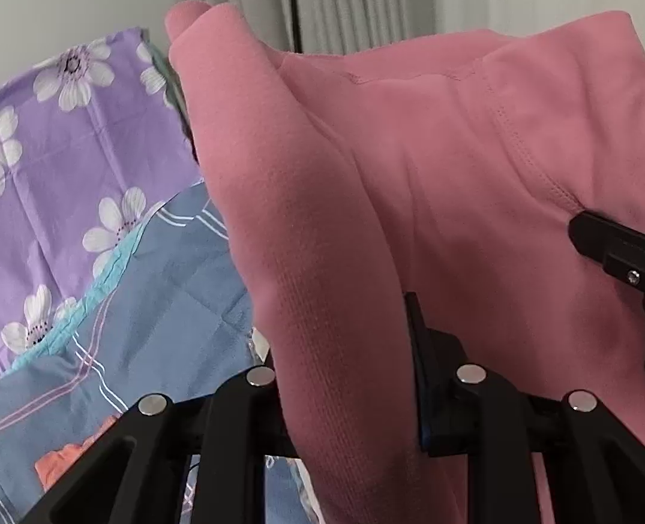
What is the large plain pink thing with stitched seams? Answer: A pink garment, like a sweatshirt
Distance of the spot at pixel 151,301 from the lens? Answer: Depth: 49.0 centimetres.
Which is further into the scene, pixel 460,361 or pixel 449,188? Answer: Pixel 449,188 is further away.
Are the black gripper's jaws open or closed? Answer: They look open
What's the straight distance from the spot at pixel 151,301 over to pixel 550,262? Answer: I get 50.2 centimetres.
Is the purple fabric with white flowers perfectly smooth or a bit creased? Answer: The purple flowered fabric is a bit creased.
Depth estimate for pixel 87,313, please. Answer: It's roughly 54.0 centimetres from the lens.
